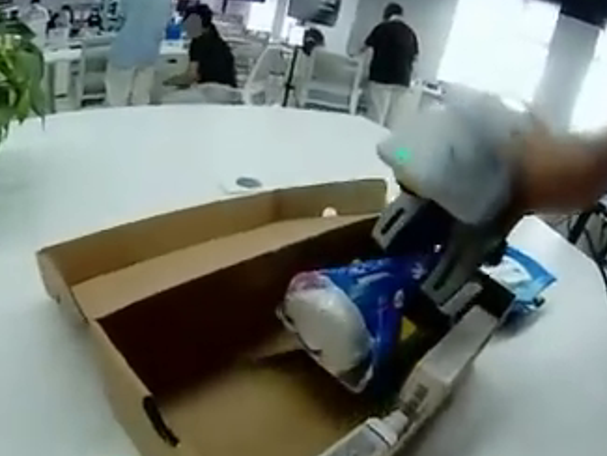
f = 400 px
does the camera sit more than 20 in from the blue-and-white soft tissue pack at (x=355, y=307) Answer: nope
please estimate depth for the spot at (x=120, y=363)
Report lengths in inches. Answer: Looks like 6.5 in.
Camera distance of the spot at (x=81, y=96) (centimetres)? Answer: 239.3 cm, roughly.
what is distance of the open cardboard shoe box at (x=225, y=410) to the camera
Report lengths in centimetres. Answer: Approximately 24.8 cm.
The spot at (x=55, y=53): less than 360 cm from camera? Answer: yep
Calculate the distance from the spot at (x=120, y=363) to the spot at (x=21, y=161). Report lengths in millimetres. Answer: Somewhere around 615 mm.
